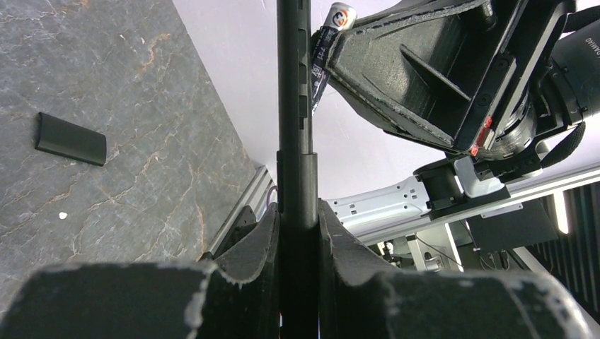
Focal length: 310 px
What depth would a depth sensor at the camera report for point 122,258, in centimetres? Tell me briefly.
I'd say 31.7 cm.
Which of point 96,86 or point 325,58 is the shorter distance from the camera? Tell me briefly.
The closer one is point 325,58.
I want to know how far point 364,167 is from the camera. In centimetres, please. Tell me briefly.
The depth is 78.4 cm.
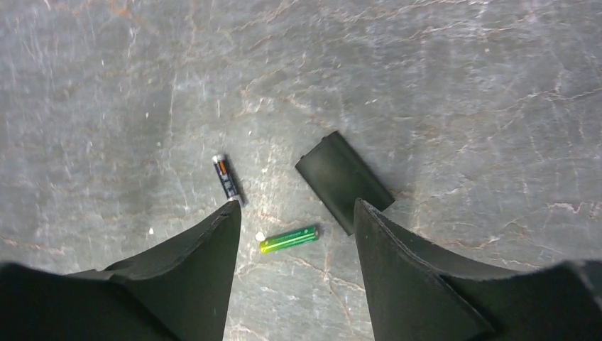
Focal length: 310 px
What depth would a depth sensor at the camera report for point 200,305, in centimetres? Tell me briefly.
I'd say 8.9 cm.
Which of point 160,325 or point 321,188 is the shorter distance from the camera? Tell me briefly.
The closer one is point 160,325.
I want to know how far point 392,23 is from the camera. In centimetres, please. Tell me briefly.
The depth is 20.0 cm.
